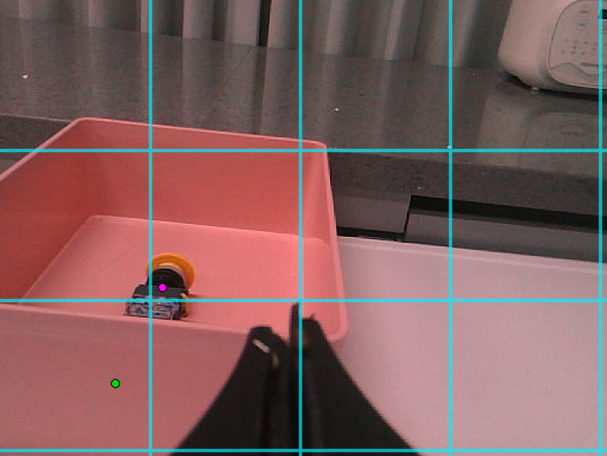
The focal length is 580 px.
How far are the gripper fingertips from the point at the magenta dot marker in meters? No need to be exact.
0.33 meters
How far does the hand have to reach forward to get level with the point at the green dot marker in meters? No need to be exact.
0.15 meters
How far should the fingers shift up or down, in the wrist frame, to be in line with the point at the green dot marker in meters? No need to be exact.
Down by 0.12 meters
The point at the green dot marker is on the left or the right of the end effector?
Left
